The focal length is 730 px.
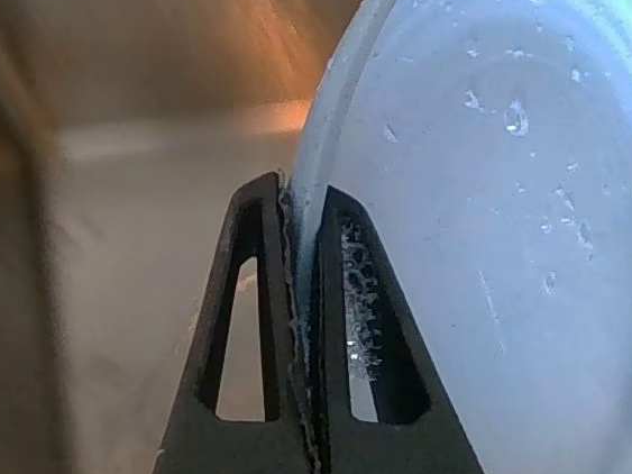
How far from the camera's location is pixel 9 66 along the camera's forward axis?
32.4 cm

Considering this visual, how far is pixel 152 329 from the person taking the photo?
0.415 metres

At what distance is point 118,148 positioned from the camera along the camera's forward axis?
42.9 cm

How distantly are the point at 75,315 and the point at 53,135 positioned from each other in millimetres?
103

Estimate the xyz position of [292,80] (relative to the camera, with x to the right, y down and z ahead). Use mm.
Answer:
(-14, -88, 414)

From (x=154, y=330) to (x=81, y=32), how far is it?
0.573 feet

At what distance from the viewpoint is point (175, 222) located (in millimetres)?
429

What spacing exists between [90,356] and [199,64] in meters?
0.171

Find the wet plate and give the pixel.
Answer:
(542,226)

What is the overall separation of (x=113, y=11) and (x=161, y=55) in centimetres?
4.7

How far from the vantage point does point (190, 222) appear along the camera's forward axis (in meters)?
0.431

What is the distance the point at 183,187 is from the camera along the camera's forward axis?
0.434 metres

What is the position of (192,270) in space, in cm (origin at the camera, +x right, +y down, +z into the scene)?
(-7.3, 1.9, 42.7)

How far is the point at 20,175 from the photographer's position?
377mm

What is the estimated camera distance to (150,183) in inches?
16.95
